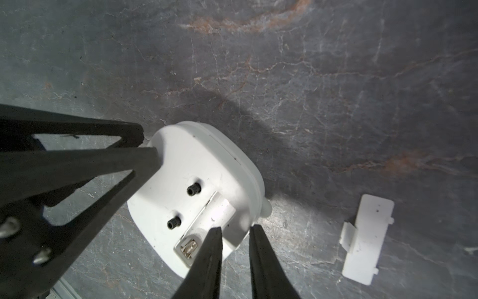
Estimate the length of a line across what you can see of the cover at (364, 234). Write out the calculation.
Actual size ≈ 5.8 cm
Edge pixels: (351, 279), (377, 196)
Apparent size = √((377 − 351)² + (279 − 196)²) = 87 px
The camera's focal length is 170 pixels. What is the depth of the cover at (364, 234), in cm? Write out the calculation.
Depth = focal length × actual size / apparent size = 170 × 5.8 / 87 = 11.3 cm
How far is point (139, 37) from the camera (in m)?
0.161
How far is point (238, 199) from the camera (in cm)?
10.3
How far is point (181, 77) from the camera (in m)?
0.150
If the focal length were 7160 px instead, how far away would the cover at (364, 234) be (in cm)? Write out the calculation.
Depth = focal length × actual size / apparent size = 7160 × 5.8 / 87 = 477.3 cm
